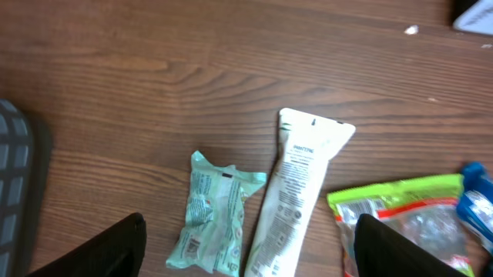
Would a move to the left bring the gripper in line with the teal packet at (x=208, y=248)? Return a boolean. True
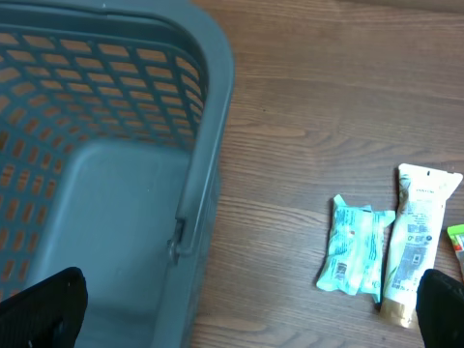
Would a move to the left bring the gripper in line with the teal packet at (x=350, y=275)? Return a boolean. False
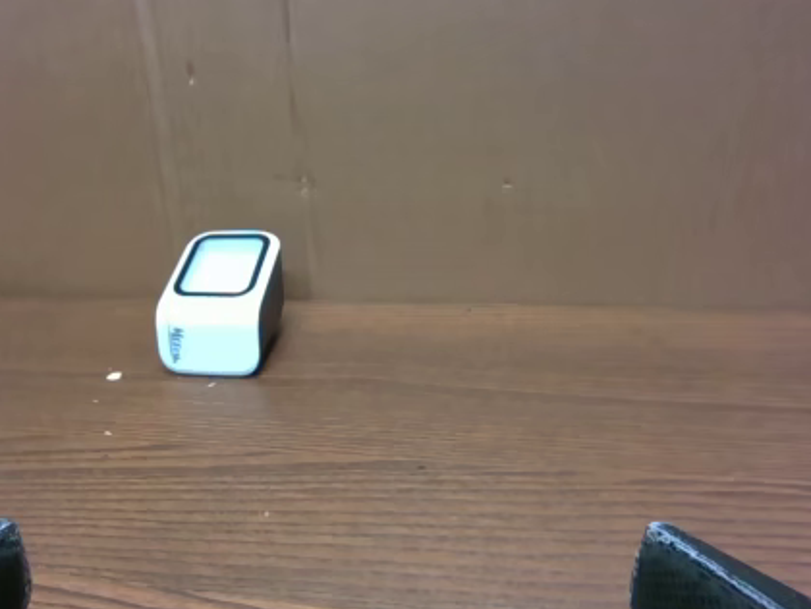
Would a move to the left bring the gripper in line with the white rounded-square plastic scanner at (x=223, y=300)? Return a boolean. True
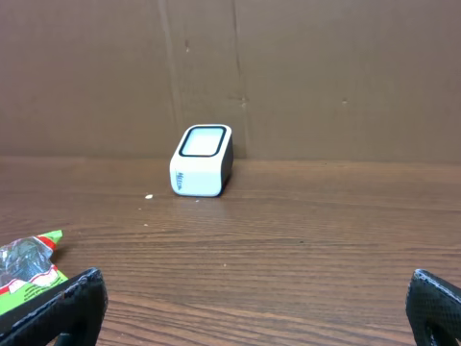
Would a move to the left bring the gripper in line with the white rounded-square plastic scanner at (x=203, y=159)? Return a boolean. True
